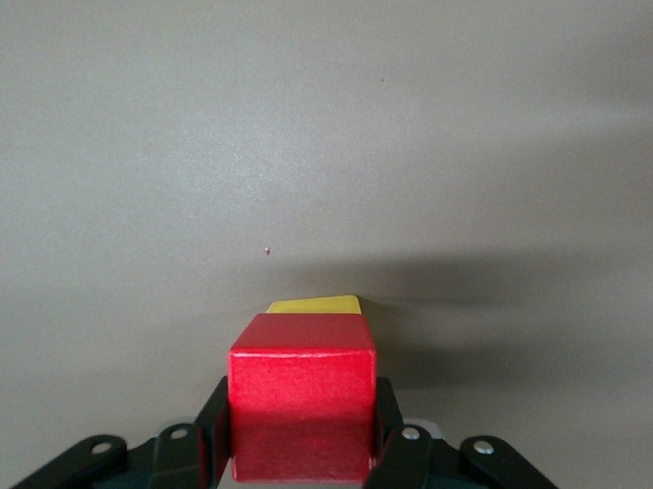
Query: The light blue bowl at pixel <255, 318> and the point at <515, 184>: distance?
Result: not in the image
Query: Locate the yellow cube with one point.
Result: <314, 305>
Query: Tell me the distance between the camera and the deep red cube.
Result: ~136 millimetres
